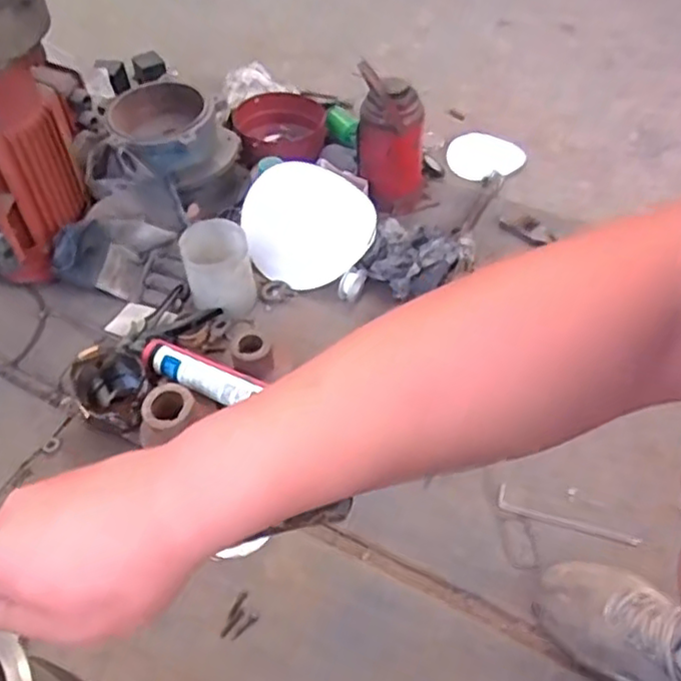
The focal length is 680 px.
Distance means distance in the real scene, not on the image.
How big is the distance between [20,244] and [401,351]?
1052mm

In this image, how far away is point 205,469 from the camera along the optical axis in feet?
1.041

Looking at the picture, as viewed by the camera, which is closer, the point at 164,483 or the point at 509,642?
the point at 164,483

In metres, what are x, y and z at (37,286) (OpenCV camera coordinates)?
(-0.572, -0.101, 1.278)

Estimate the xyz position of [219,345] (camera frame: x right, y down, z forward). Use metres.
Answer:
(-0.210, 0.008, 1.178)

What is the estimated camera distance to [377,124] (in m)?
1.292

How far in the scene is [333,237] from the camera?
1323mm

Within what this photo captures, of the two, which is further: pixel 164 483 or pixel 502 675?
pixel 502 675

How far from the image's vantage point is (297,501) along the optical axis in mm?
318

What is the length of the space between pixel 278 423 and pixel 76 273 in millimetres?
959

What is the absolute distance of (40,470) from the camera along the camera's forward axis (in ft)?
3.407

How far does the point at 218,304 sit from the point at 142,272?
197 millimetres

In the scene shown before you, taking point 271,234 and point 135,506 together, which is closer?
point 135,506

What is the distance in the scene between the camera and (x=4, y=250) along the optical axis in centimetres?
113.3

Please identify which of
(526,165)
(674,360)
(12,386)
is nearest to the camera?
(674,360)

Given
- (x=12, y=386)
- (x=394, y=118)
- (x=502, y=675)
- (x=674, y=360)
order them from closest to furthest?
(x=674, y=360) < (x=502, y=675) < (x=12, y=386) < (x=394, y=118)

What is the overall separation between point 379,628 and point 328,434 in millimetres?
620

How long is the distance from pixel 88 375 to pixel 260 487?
0.805m

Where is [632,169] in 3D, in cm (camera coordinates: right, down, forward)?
(65.6, -38.4, 152.1)

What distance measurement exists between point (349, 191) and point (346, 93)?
0.744 m

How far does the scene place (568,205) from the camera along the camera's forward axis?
1.470 metres

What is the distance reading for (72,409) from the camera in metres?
1.112

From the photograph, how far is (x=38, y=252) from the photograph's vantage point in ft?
3.927
